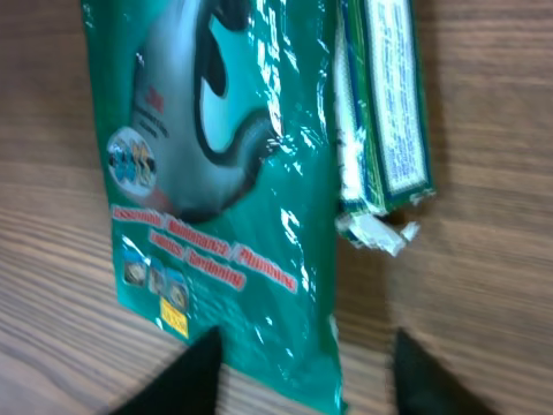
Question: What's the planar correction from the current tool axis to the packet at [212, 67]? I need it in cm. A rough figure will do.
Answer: 3 centimeters to the left, 6 centimeters up

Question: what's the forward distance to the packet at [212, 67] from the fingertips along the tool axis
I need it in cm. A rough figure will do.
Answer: 5 centimeters

